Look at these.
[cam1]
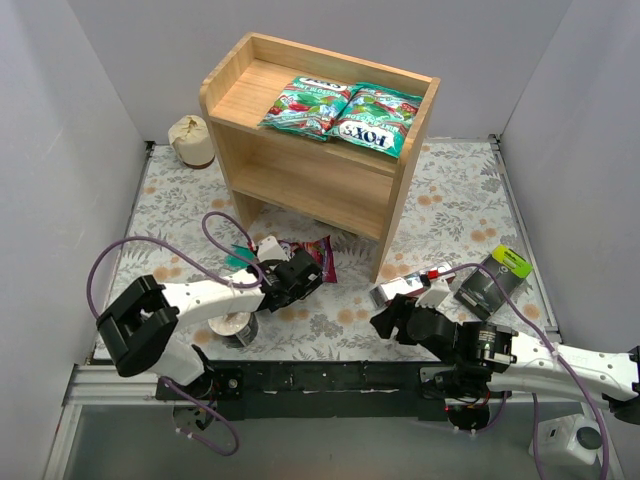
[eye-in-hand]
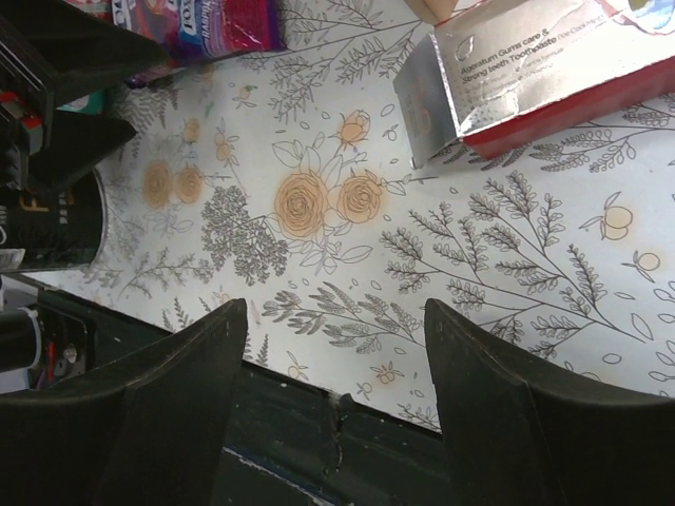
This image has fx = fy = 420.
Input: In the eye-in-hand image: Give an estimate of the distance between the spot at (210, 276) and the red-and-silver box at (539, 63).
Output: Roughly 23.8cm
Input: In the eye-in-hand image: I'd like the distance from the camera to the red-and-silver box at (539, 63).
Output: Roughly 14.2cm
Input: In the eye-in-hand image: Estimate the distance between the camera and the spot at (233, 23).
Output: Roughly 23.9cm
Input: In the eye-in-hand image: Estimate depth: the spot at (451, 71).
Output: Roughly 15.9cm
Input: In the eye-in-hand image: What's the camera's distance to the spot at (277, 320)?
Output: Roughly 26.5cm
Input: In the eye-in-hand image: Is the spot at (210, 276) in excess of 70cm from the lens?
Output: Nope
